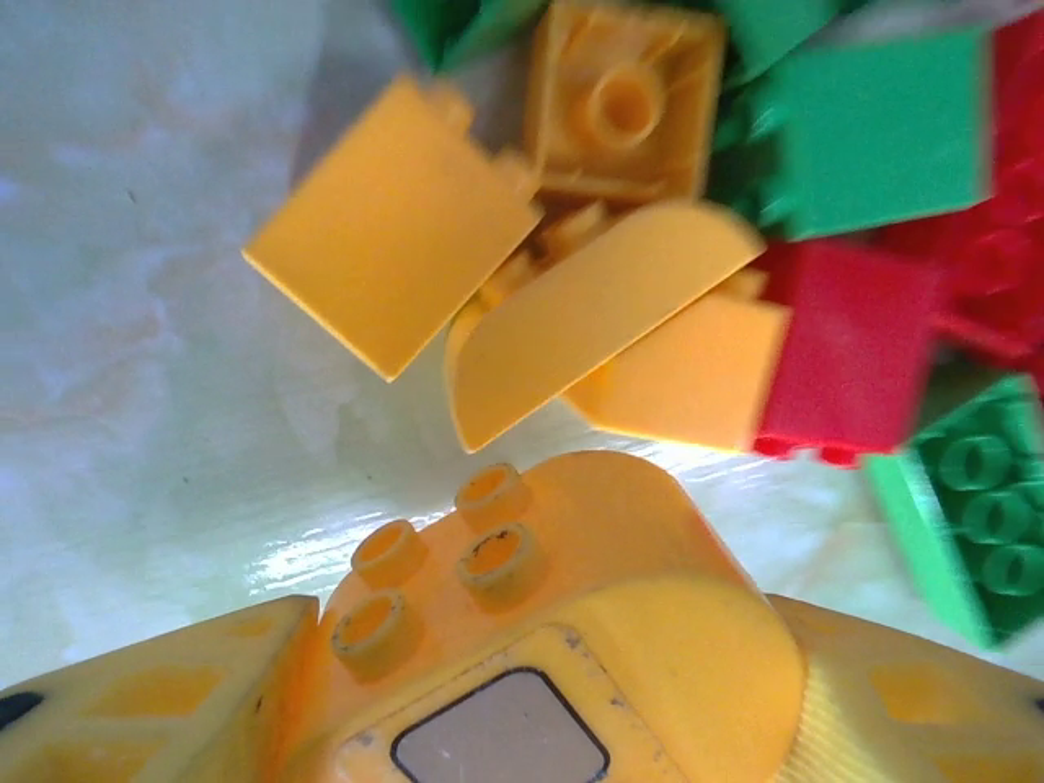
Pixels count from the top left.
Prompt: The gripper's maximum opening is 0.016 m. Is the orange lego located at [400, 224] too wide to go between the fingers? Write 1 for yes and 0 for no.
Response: 1

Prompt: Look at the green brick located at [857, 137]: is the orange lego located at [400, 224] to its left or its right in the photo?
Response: left

